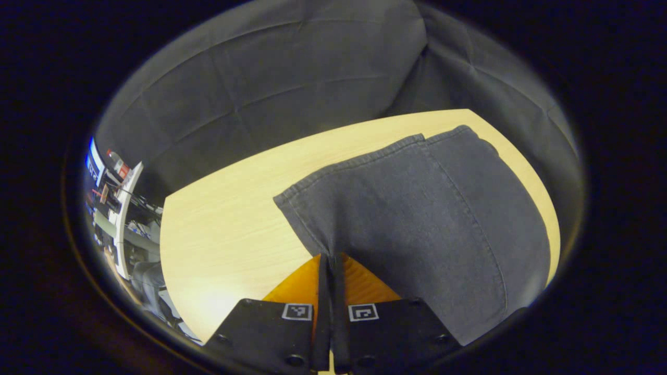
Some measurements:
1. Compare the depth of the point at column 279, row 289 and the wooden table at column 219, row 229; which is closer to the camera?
Closer: the point at column 279, row 289
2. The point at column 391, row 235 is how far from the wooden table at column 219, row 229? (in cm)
Straight line: 22.9 cm.
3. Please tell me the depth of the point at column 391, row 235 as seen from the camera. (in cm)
Depth: 16.7 cm.
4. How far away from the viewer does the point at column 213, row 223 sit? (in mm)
The camera is 195 mm from the point at column 213, row 223.
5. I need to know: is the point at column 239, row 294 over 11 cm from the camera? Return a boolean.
true
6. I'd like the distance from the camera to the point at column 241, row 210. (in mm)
204 mm, roughly.
